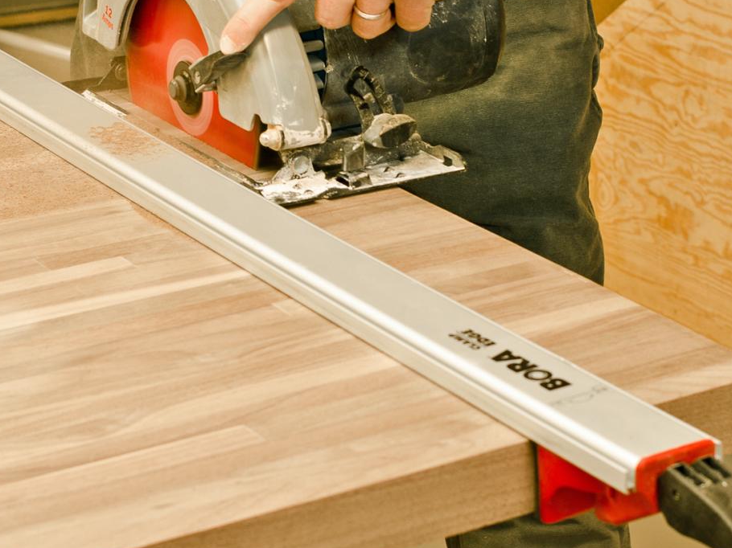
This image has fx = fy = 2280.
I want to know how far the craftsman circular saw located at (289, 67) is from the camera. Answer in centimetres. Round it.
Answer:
about 132 centimetres
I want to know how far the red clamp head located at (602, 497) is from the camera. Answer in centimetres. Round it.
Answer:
about 110 centimetres
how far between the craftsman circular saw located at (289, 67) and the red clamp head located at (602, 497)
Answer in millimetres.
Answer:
about 353 millimetres
